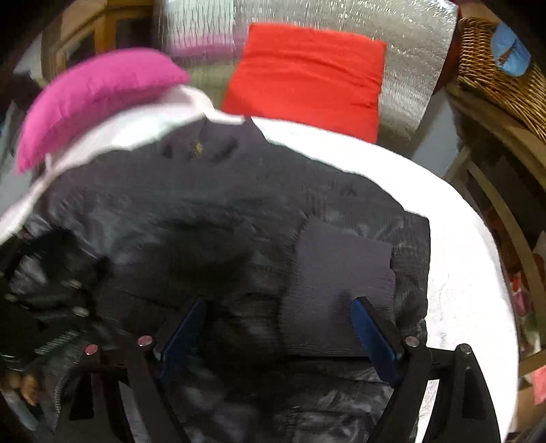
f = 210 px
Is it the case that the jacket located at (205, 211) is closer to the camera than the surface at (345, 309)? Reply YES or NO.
NO.
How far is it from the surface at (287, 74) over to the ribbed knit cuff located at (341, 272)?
497 mm.
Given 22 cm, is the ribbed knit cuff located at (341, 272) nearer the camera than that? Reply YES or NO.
YES.
